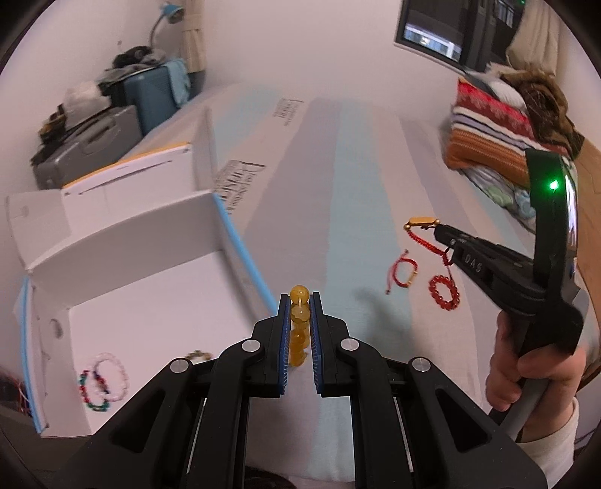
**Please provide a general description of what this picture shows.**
The picture shows a bedroom scene in which a black gripper is in the foreground above a striped bed, with an open box, several pieces of beaded jewellery, and a hand holding another black device.

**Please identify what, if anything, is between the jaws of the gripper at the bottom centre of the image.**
A yellow-orange beaded bracelet

**Let me know the depth of the open white box @ (150, 286).**
The camera is separated from the open white box @ (150, 286) by 30.7 centimeters.

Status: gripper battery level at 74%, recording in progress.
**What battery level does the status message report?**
74%

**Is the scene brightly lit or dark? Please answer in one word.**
Bright

